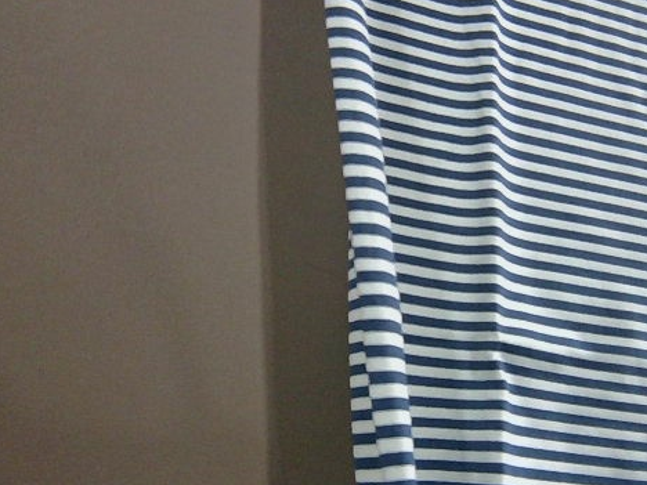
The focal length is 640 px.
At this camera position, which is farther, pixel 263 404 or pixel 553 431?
pixel 553 431

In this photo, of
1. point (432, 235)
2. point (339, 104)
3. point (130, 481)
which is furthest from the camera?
point (432, 235)

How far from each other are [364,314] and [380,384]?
0.021 meters

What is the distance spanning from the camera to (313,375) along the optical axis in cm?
19.6

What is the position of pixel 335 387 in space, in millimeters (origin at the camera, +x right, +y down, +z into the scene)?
(4, 45, 196)

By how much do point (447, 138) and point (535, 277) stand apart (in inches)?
2.32

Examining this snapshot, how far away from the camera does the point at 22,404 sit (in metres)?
0.179

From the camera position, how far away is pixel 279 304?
19.9 centimetres

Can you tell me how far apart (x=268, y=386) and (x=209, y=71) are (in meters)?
0.101

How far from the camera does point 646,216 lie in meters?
0.243

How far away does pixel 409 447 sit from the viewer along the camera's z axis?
0.579 ft

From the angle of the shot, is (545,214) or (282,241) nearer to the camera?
(282,241)

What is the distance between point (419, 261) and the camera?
21.8 centimetres

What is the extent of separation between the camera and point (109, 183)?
7.76 inches

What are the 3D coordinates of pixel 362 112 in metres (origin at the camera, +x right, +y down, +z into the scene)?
(0.012, -0.040, 0.201)

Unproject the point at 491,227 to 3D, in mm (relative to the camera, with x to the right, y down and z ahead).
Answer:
(59, -5, 224)

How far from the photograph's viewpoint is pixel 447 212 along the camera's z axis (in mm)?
224

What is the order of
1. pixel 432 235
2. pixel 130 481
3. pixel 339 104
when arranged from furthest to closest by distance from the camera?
pixel 432 235, pixel 339 104, pixel 130 481

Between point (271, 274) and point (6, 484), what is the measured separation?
0.091m

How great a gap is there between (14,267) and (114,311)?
29mm

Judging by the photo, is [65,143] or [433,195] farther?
[433,195]

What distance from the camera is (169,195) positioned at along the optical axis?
0.655ft

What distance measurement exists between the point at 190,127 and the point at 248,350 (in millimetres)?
71
